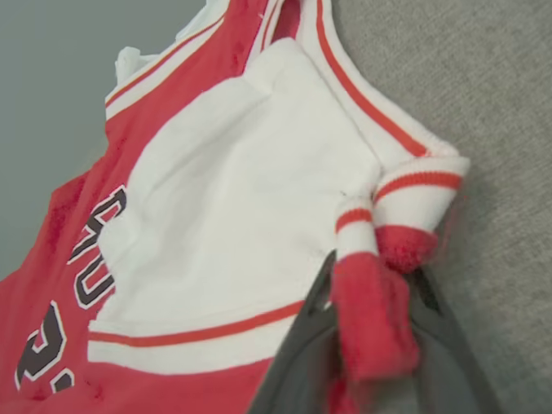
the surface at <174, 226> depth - 16.7 cm.
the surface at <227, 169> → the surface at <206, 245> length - 3.1 cm.
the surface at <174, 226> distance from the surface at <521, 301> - 12.8 cm.
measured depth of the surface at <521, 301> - 8.1 cm.
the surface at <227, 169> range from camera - 16.3 cm.
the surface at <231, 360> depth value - 12.8 cm.
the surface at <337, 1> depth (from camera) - 17.1 cm.
